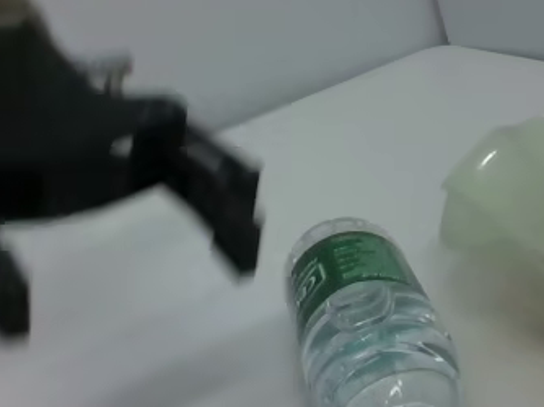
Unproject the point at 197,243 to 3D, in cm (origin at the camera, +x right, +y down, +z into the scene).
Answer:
(-4.9, 2.6, 65.6)

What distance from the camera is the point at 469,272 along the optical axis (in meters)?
0.507

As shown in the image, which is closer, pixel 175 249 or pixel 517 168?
pixel 517 168

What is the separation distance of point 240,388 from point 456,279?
12.5cm

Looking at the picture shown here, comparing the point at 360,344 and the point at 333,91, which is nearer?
the point at 360,344

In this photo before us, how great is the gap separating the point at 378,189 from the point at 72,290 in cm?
21.1

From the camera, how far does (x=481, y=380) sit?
419 millimetres

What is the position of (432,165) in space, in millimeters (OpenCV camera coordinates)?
(108, -26, 661)

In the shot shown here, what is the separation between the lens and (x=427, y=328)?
37.3 cm

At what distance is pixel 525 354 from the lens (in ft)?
1.398

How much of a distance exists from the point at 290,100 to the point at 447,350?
22.28 inches

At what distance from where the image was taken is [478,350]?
0.440 metres

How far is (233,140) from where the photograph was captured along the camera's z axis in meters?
0.844

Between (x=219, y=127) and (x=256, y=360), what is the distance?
43.3 centimetres

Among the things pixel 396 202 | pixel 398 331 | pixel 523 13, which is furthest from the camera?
pixel 523 13

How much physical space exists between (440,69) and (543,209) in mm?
372

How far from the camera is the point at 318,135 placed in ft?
2.581

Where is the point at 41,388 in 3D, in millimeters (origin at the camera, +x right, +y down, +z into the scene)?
(-123, 99, 536)

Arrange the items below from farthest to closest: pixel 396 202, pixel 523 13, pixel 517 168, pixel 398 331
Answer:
pixel 523 13
pixel 396 202
pixel 517 168
pixel 398 331

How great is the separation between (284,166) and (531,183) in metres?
0.269

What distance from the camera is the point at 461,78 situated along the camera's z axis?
2.674ft

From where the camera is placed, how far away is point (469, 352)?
1.447 feet

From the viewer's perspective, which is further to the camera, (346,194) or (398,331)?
(346,194)
